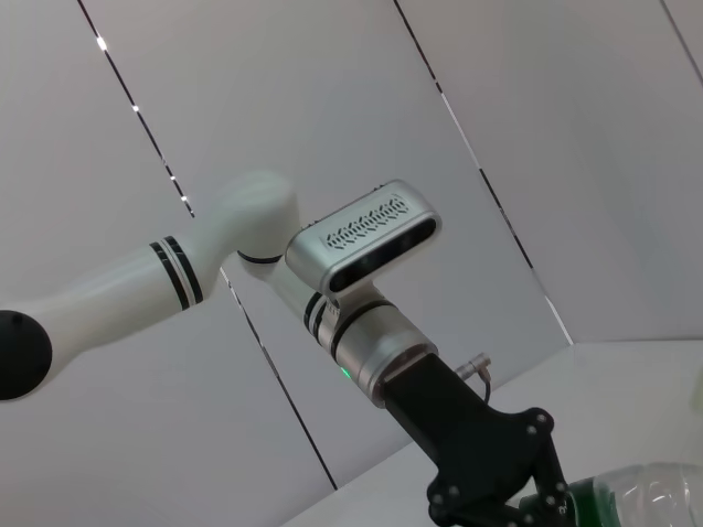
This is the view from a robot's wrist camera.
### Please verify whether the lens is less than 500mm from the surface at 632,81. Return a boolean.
False

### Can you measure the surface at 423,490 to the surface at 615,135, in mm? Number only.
440

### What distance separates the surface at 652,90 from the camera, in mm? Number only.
654

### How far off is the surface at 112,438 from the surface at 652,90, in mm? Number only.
737

